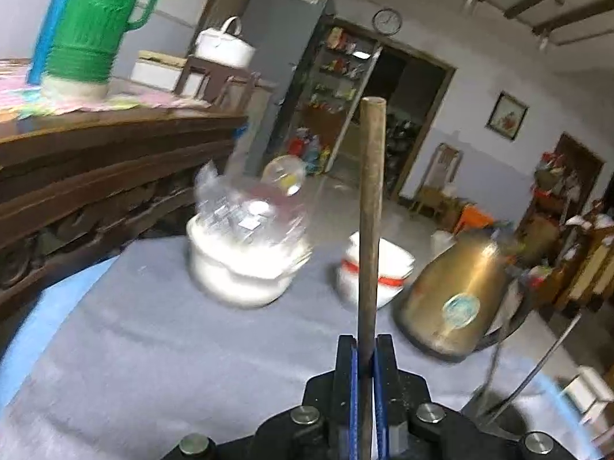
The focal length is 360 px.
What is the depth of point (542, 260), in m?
4.356
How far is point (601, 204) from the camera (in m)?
2.770
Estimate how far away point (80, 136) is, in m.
0.288
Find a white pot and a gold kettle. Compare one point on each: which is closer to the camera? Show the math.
White pot: at (223, 47), depth ≈ 146.3 cm
Gold kettle: at (447, 312), depth ≈ 53.5 cm
Depths: 53.5 < 146.3
Closer to the camera: gold kettle
